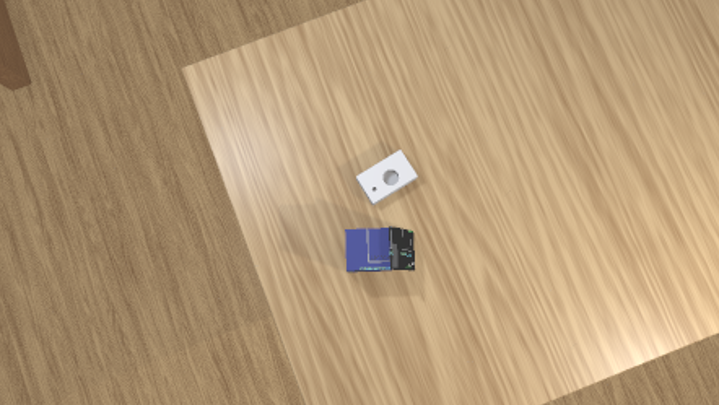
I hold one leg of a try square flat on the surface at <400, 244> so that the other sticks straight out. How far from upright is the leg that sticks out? 61 degrees
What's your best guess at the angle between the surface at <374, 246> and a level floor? 0 degrees
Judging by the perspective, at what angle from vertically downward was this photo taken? 9 degrees
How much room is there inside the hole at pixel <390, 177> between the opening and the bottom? 0.015 m
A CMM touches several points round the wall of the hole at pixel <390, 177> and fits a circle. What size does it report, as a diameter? 0.026 m
